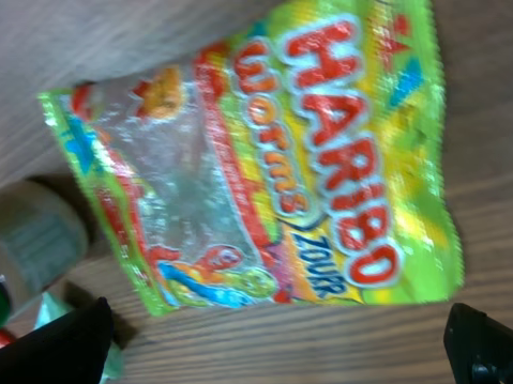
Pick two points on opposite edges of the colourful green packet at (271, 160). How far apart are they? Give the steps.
Actual size ≈ 17.7 cm
Endpoints: (79, 181), (439, 142)
Size in pixels = sqrt((439 - 79)^2 + (181 - 142)^2) = 362 px
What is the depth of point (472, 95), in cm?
12.9
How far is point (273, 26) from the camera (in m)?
0.118
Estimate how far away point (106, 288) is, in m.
0.255
